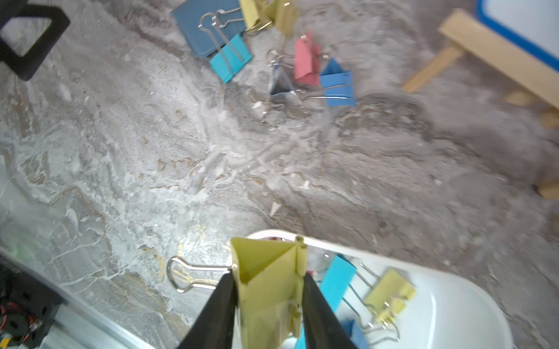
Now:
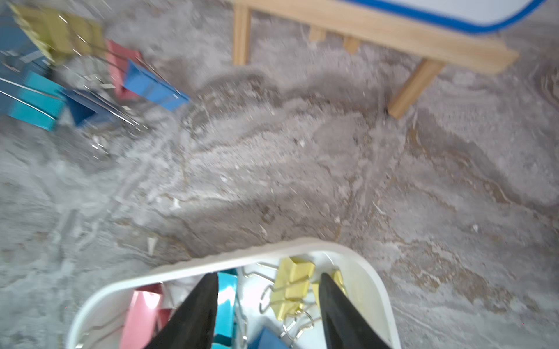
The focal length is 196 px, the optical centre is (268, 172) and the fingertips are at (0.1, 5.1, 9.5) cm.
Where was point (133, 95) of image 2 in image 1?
[315, 84]
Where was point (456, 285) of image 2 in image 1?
out of view
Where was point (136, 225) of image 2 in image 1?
[267, 187]
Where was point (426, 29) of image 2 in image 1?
out of view
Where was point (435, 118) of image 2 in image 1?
out of view
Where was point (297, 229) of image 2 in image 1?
[405, 253]
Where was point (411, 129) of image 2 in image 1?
[555, 215]
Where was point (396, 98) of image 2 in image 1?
[554, 181]
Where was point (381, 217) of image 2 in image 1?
[491, 279]
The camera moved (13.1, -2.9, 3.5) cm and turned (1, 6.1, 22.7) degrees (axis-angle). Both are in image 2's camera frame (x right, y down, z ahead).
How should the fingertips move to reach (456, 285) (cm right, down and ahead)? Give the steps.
Same point in image 1: out of view, so can't triangulate
Depth ≈ 20.5 cm
Right of the camera ≈ 19.9 cm
Down from the camera ≈ 11.1 cm
Offset = (right, down, depth) - fingertips = (19.9, 11.1, 20.5) - (0.1, 5.1, 9.5) = (19.8, 6.0, 11.0) cm
Between the fingers? no
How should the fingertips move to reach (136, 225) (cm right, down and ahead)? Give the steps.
Same point in image 1: (267, 187)
Lens distortion: small
Corrected for the turn = (267, 187) rotated by (-1, -6.1, -22.7) degrees = (253, 194)
Disparity in x = 253 - 136 = 117 px
Pixels from centre = 253 - 268 = -15 px
Depth = (focal length × move right - pixels from centre × move ahead) / disparity = (196 × 13.1 - (-15) × 3.5) / 117 = (2567.6 - (-52.5)) / 117 = 2620.1 / 117 = 22.4 cm
Right of the camera ≈ -15.1 cm
Down from the camera ≈ 5.8 cm
Offset = (right, down, depth) - fingertips = (-15.1, 5.8, 22.4) - (0.1, 5.1, 9.5) = (-15.2, 0.7, 12.9) cm
Between the fingers? no
